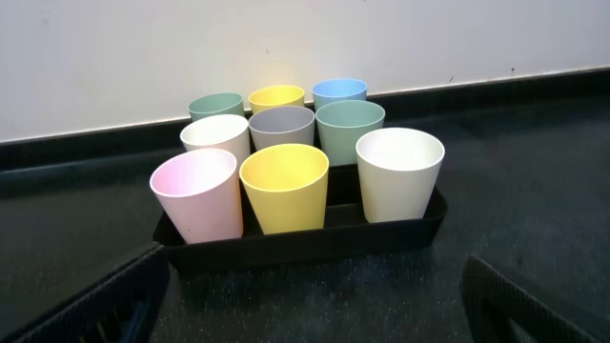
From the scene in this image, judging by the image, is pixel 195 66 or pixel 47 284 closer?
pixel 47 284

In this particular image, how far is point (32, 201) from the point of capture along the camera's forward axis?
409 mm

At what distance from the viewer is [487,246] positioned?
0.278 metres

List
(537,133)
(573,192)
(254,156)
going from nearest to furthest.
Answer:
(254,156), (573,192), (537,133)

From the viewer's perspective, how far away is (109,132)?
0.461 meters

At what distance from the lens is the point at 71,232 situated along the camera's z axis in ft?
1.147

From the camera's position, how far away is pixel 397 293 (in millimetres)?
246

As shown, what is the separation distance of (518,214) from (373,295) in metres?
0.181

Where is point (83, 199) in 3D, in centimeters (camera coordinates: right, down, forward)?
(-28.3, 3.6, 40.3)

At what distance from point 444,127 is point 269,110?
283 millimetres

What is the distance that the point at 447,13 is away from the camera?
1.460 feet

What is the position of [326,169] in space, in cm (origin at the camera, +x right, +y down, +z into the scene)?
(2.3, -0.3, 25.4)

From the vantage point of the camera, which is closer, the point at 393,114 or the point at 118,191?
the point at 118,191

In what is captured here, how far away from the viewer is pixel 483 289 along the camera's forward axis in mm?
86

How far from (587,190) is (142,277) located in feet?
1.403

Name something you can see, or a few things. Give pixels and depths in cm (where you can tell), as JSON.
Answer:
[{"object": "pink cup", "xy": [195, 194], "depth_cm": 23.8}, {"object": "yellow cup", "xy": [284, 187]}, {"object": "white cup", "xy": [400, 175], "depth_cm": 24.6}]

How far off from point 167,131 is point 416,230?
0.380m

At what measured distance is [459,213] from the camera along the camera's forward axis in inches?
12.46
